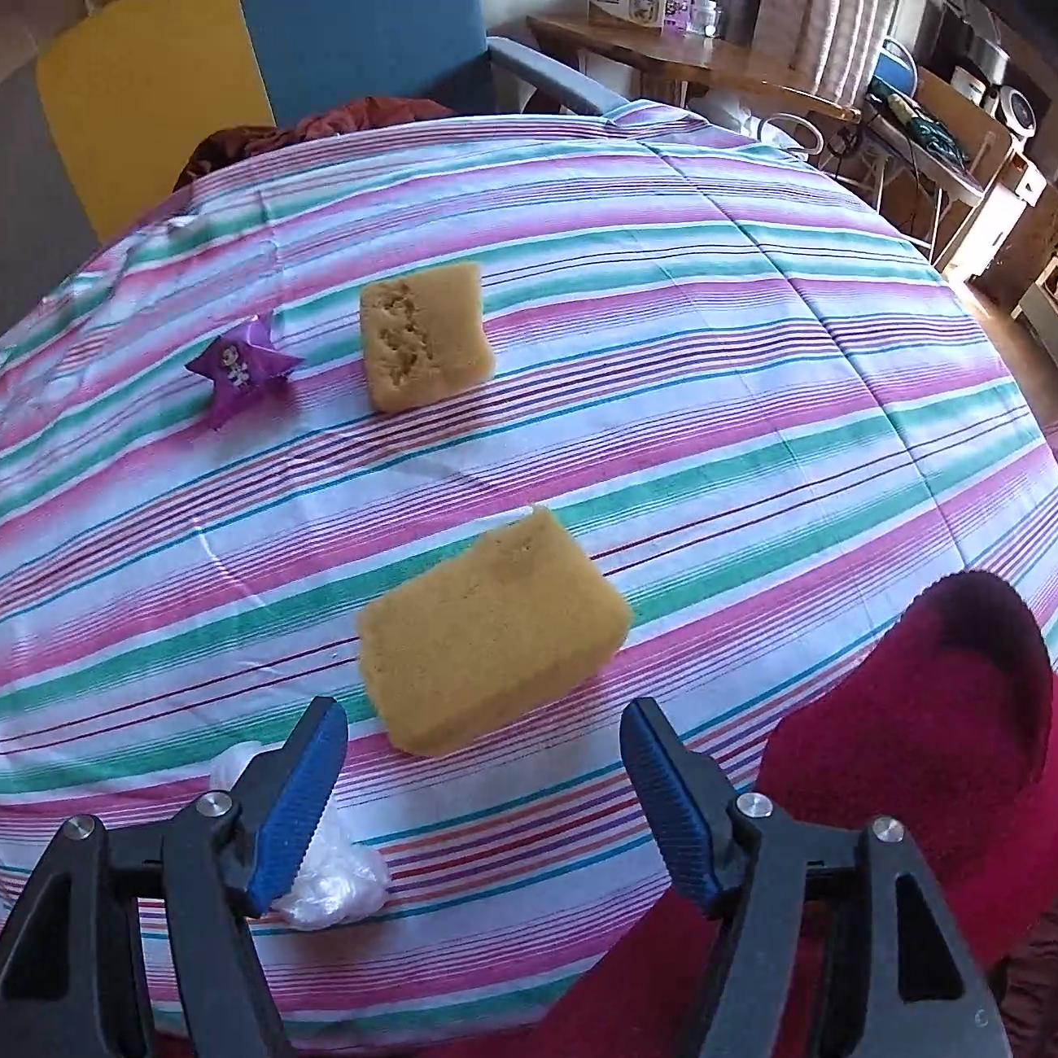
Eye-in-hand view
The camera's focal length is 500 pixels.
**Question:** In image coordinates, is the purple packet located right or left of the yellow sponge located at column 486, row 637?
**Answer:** left

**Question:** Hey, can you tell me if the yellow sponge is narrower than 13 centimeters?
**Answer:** Yes.

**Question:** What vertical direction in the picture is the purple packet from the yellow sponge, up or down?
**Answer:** up

